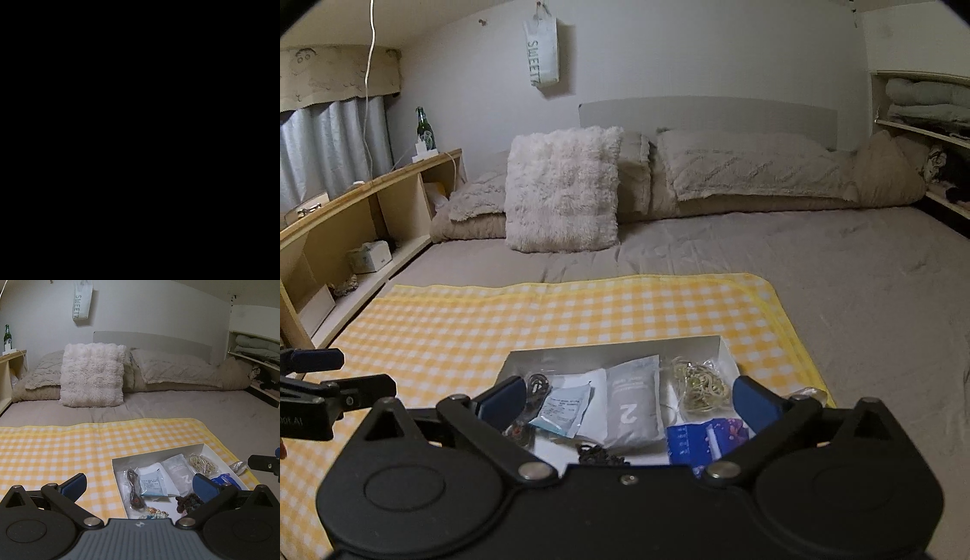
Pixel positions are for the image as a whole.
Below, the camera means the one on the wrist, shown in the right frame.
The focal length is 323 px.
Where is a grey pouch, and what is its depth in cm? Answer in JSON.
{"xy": [634, 405], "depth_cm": 37.2}
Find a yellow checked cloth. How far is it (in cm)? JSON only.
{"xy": [495, 318], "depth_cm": 62.3}
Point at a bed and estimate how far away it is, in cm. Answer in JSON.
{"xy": [841, 267], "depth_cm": 64.1}
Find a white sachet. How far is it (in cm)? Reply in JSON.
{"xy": [563, 408], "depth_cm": 40.0}
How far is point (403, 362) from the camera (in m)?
0.498
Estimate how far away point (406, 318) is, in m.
0.622
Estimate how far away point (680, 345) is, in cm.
44.7
